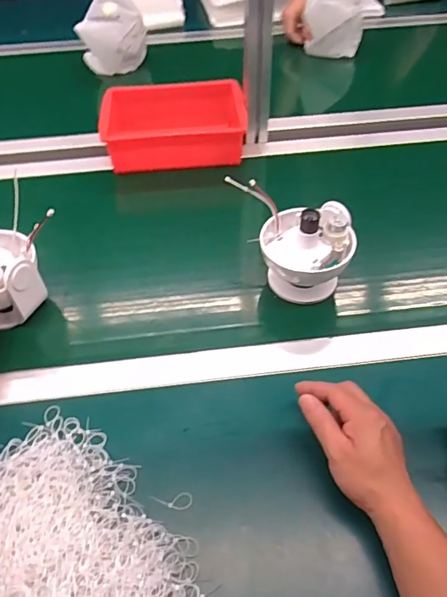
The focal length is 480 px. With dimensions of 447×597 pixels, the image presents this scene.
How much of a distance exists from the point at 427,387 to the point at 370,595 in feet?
0.720

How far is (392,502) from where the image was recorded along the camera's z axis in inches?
15.78

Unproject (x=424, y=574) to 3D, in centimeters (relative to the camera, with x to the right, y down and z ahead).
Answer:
(15.7, 21.5, 37.3)

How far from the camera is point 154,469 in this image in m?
0.488

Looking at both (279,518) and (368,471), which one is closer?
(368,471)

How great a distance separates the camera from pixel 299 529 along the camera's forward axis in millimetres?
450

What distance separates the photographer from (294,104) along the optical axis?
1.167 meters

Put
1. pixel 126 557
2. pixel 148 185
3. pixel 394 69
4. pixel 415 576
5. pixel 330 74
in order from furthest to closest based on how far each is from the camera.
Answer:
pixel 394 69 > pixel 330 74 > pixel 148 185 > pixel 126 557 > pixel 415 576

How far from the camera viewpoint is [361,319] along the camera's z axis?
665 mm

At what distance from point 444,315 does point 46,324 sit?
0.527 meters

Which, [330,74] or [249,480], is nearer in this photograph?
[249,480]

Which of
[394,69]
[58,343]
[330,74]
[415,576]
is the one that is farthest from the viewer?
[394,69]

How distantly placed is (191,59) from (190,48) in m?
0.028

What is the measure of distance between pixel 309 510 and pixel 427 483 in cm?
13.3

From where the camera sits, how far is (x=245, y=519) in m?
0.459

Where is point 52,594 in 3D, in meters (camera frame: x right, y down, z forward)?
(-0.141, 0.244, 0.395)

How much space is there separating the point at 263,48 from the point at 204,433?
0.580 metres

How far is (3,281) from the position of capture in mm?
551

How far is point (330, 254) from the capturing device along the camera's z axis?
58.7 centimetres

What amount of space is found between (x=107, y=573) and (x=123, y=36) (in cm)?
96.9

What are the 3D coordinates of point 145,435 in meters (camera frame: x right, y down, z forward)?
(-0.084, 0.147, 0.513)

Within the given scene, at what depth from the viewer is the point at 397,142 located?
86.6cm

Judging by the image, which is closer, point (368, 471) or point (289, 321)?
point (368, 471)
